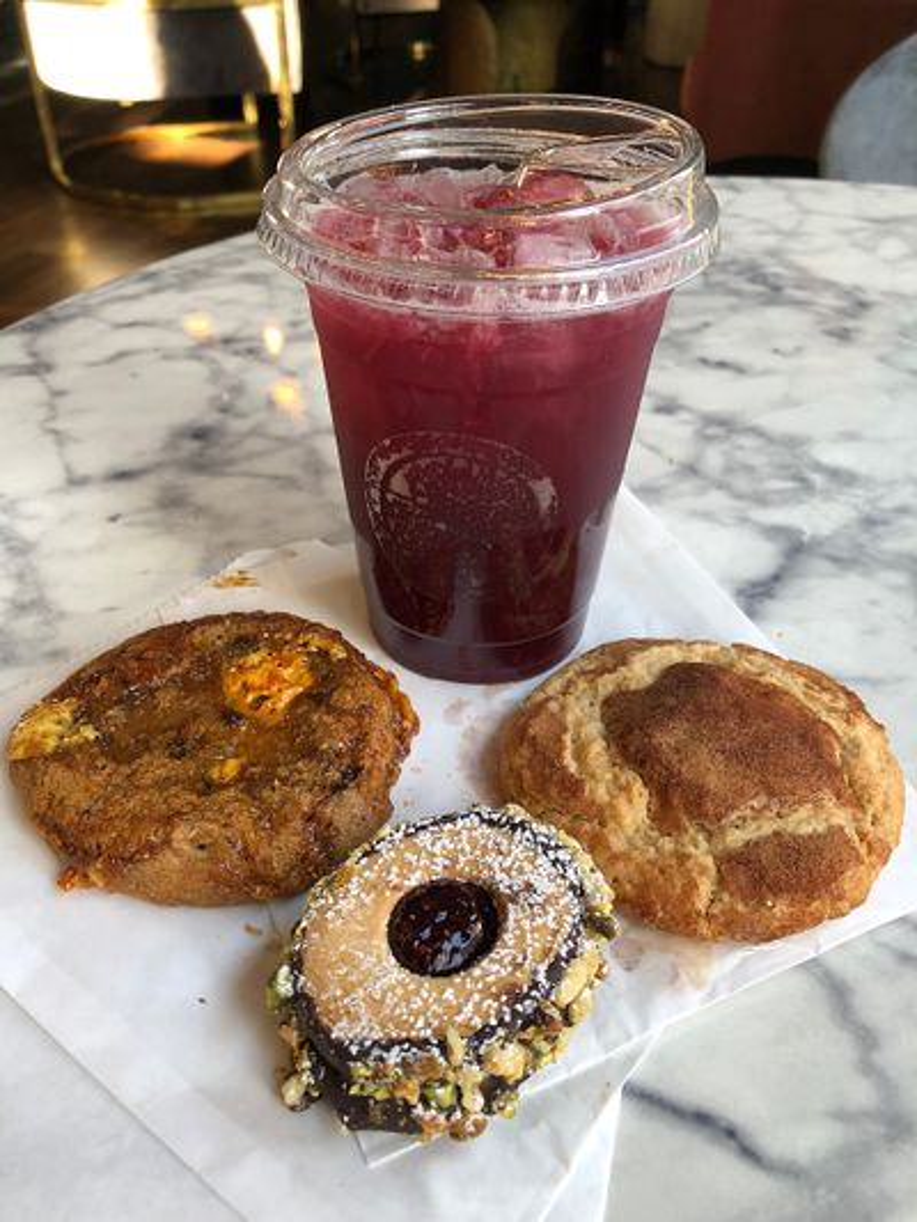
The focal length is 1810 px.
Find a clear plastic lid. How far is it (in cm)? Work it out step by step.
Position in the image: (494, 205)
Endpoints: (264, 209), (714, 200)
Apparent span = √((714 - 264)² + (209 - 200)²) = 450 px
Real span ≈ 9.8 cm
Depth = focal length · real span / apparent span = 1810 · 9.8 / 450 = 39.4 cm
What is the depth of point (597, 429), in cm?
41.6
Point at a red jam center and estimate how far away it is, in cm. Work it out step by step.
Position in the image: (443, 927)
Endpoints: (390, 945), (496, 906)
Apparent span = √((496 - 390)² + (945 - 906)²) = 113 px
Real span ≈ 2.2 cm
Depth = focal length · real span / apparent span = 1810 · 2.2 / 113 = 35.2 cm
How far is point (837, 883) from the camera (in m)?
0.381
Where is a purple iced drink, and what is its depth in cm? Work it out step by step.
Position in the image: (484, 397)
Endpoints: (475, 677), (494, 163)
Apparent span = √((494 - 475)² + (677 - 163)²) = 514 px
Real span ≈ 11.5 cm
Depth = focal length · real span / apparent span = 1810 · 11.5 / 514 = 40.5 cm
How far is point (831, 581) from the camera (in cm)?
49.6
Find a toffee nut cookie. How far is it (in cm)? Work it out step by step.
Position in the image: (214, 760)
Endpoints: (21, 792), (416, 723)
Apparent span = √((416 - 21)² + (792 - 723)²) = 401 px
Real span ≈ 9.0 cm
Depth = focal length · real span / apparent span = 1810 · 9.0 / 401 = 40.6 cm
